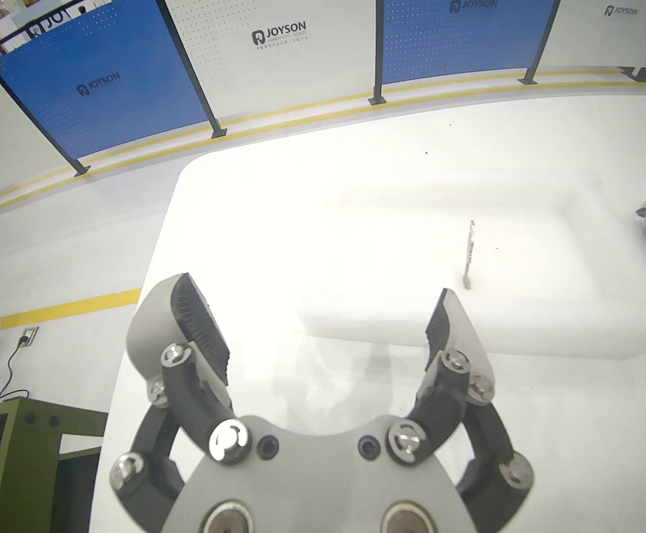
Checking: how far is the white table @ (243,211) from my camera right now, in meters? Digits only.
0.290
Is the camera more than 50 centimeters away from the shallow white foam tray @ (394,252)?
no
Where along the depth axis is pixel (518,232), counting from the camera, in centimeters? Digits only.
20.8
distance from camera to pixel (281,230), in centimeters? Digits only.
25.9
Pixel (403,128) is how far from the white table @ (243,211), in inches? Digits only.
10.6
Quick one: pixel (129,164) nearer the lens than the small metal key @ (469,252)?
no
